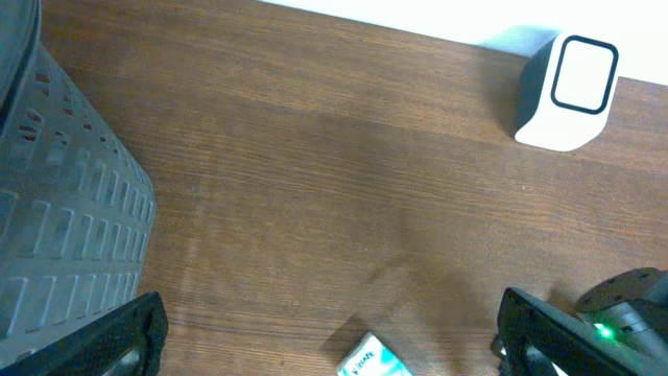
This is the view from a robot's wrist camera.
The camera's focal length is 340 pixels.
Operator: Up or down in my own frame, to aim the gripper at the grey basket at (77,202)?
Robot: Down.
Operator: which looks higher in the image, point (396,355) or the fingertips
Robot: The fingertips.
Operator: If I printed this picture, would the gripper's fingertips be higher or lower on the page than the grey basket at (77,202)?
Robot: Lower.
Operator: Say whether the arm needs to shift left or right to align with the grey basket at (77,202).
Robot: Left.
